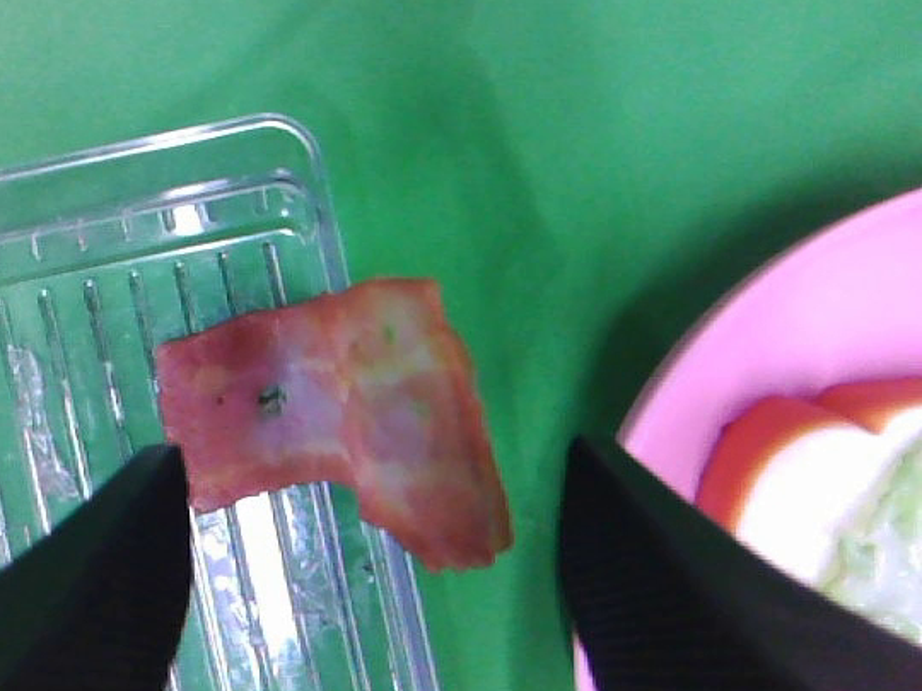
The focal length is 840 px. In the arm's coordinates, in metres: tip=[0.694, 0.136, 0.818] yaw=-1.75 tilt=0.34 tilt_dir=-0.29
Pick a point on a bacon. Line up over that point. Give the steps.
Bacon: pixel (294, 420)
Where the gripper would land: (366, 476)
Gap right in the image ≈ -0.013 m
Gap up in the image ≈ -0.005 m, ignoring height (the point only appears above the landing spot because of the viewpoint)
Image right, in the arm's axes = (cos(yaw), sin(yaw)) = (cos(-1.75), sin(-1.75)) = (-0.178, -0.984)
Image up, in the arm's axes = (-sin(yaw), cos(yaw)) = (0.984, -0.178)
Move = gap right × image right + gap up × image up = -0.013 × (-0.178, -0.984) + (-0.005) × (0.984, -0.178) = (-0.003, 0.014) m
New position = tip + move = (0.694, 0.136) + (-0.003, 0.014) = (0.691, 0.150) m
Distance to move = √((-0.003)² + 0.014²) = 0.014 m
Already lined up (within 0.02 m)? 0.014 < 0.02, so yes
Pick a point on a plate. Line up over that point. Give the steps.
Plate: pixel (828, 316)
Where the gripper would land: (366, 476)
Gap right in the image ≈ 0.113 m
Gap up in the image ≈ 0.023 m
Image right, in the arm's axes = (cos(yaw), sin(yaw)) = (cos(-1.75), sin(-1.75)) = (-0.178, -0.984)
Image up, in the arm's axes = (-sin(yaw), cos(yaw)) = (0.984, -0.178)
Move = gap right × image right + gap up × image up = 0.113 × (-0.178, -0.984) + 0.023 × (0.984, -0.178) = (0.003, -0.115) m
New position = tip + move = (0.694, 0.136) + (0.003, -0.115) = (0.697, 0.021) m
Distance to move = √(0.003² + (-0.115)²) = 0.115 m
Already lined up (within 0.02 m)? 0.115 ≥ 0.02, so no
